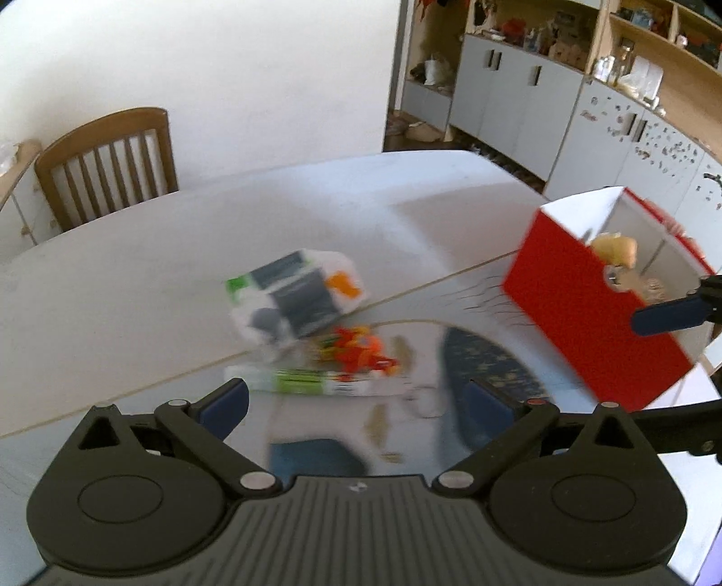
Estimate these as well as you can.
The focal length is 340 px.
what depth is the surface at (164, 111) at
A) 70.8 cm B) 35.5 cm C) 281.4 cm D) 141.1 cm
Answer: A
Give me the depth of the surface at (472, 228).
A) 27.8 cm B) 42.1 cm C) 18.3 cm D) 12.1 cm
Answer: B
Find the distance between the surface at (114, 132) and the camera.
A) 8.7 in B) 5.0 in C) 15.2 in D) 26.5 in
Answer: D
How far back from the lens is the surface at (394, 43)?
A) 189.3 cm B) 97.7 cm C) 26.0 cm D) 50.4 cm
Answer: B
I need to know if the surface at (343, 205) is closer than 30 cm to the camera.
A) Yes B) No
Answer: B
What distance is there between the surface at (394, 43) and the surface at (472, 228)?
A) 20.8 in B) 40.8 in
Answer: B
